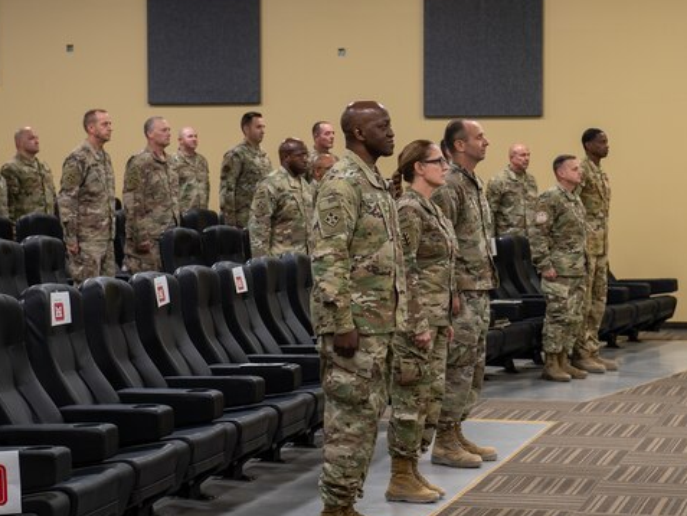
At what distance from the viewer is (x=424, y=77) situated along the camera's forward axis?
46.1ft

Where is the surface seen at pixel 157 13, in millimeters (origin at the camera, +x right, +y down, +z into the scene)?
(-1923, -2529, 14496)

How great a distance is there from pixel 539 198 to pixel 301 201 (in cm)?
172

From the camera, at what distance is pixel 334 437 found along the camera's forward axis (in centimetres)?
508

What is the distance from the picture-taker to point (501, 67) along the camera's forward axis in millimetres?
13854

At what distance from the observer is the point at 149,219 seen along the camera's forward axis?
10685 millimetres

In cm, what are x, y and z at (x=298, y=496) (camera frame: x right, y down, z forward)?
(-19, 103, 602)

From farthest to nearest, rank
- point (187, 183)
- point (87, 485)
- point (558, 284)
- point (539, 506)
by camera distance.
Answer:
point (187, 183)
point (558, 284)
point (539, 506)
point (87, 485)

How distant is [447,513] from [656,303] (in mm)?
7334

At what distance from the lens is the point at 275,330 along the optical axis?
7380 millimetres

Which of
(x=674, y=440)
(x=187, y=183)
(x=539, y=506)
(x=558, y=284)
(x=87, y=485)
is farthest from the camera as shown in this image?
(x=187, y=183)

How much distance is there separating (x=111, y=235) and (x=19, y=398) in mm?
5335

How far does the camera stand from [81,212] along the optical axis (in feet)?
32.8

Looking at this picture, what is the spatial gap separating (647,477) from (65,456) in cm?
316

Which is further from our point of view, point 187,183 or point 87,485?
point 187,183

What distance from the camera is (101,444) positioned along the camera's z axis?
178 inches

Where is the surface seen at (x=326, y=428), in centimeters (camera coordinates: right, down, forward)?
(-6, 63, 513)

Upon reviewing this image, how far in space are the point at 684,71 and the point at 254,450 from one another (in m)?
9.04

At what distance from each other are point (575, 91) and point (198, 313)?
26.6ft

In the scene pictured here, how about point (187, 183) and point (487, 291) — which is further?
point (187, 183)

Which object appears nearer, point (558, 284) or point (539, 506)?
point (539, 506)

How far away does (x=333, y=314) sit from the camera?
4965 millimetres

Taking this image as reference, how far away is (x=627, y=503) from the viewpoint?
5.81 meters
